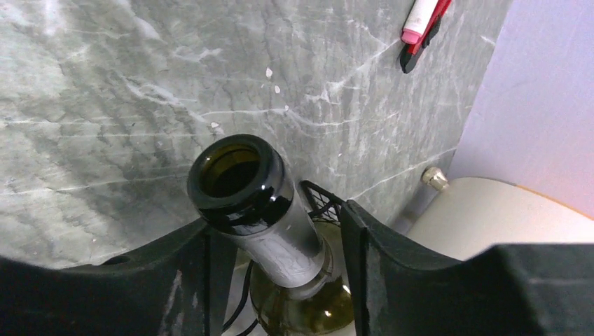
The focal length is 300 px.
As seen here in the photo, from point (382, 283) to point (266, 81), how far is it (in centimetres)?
10.4

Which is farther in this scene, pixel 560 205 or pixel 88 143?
pixel 560 205

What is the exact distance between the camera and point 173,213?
14.0cm

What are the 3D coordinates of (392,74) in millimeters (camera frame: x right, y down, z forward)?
(66, -68, 223)

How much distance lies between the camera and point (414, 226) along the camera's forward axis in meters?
0.372

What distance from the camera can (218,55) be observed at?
0.120 m

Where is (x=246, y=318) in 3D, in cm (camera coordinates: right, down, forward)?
(-4.3, 11.7, 23.3)

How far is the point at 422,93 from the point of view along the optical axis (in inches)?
10.88

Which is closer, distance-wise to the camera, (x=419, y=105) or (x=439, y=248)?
(x=419, y=105)

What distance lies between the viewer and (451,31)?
26.0cm

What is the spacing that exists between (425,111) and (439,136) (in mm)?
85

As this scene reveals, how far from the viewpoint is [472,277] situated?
0.040m

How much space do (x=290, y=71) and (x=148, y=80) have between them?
6.8 centimetres

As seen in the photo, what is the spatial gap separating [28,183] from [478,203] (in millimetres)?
365

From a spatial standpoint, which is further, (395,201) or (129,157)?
(395,201)

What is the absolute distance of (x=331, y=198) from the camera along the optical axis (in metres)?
0.190

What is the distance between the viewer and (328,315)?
0.137 meters
